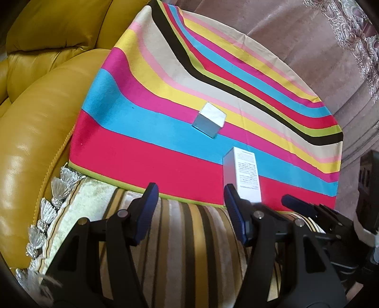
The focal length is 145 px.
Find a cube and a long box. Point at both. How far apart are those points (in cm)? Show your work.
Cube: at (210, 120), depth ~ 22.8 cm
Long box: at (244, 175), depth ~ 18.8 cm
Difference in the image plane ~ 9.4 cm
Depth difference = 22.8 - 18.8 = 4.0 cm
Total distance = sqrt(difference in the image plane**2 + depth difference**2) = sqrt(9.4**2 + 4.0**2) = 10.2 cm
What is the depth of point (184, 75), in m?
0.322
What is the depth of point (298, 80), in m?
0.517
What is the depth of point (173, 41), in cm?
27.2
